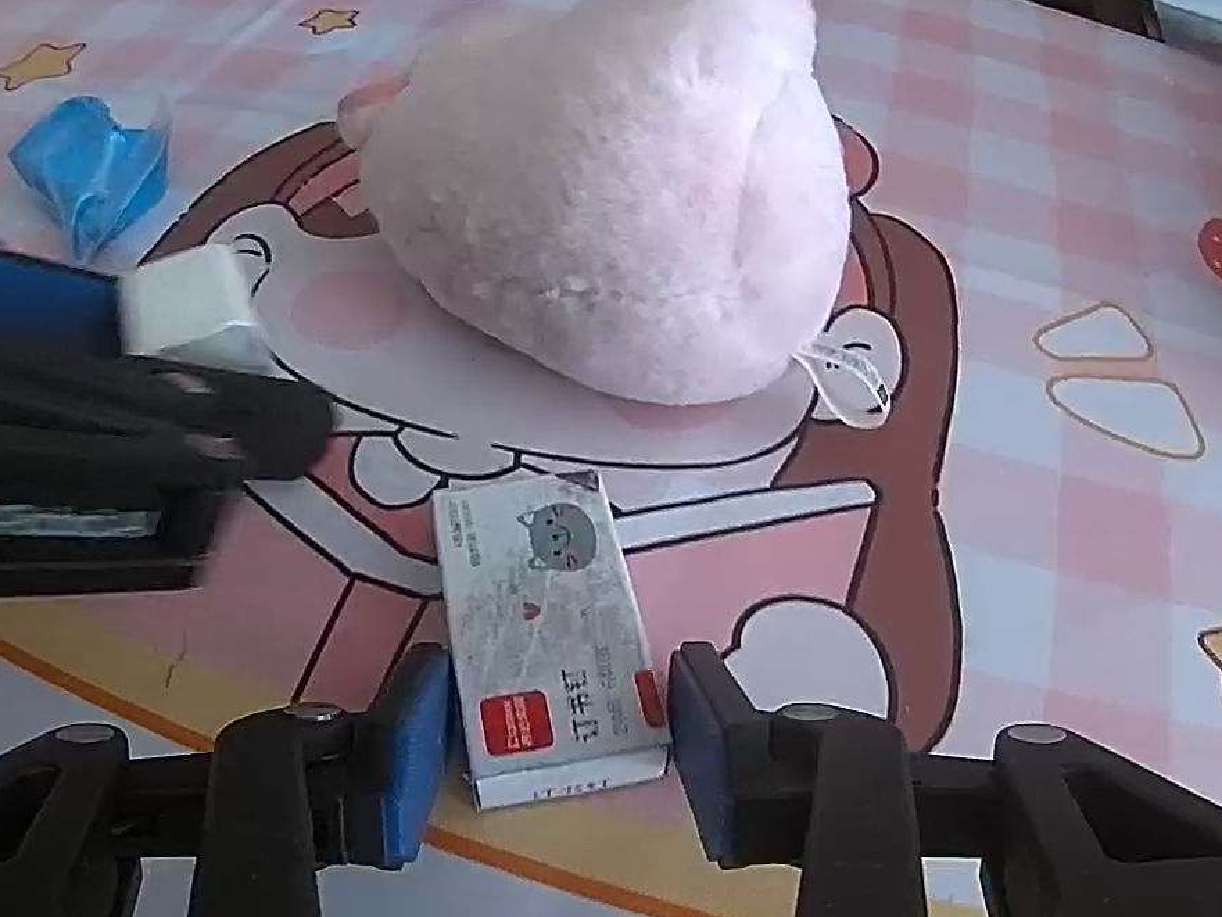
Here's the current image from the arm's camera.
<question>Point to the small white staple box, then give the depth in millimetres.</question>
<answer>(543, 608), 145 millimeters</answer>
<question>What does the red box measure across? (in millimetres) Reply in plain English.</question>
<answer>I can't spot any red box.</answer>
